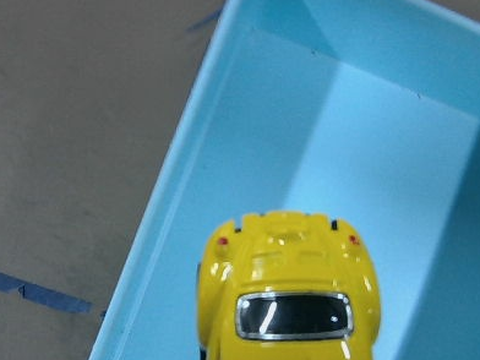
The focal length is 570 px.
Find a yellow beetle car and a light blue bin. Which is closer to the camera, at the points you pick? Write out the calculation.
Yellow beetle car: pixel (289, 310), depth: about 13.6 cm
Light blue bin: pixel (349, 101), depth: about 33.5 cm
Compare the depths: 13.6 < 33.5
Answer: yellow beetle car
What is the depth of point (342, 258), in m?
0.149
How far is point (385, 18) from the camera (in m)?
0.263
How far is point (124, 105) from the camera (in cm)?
32.6
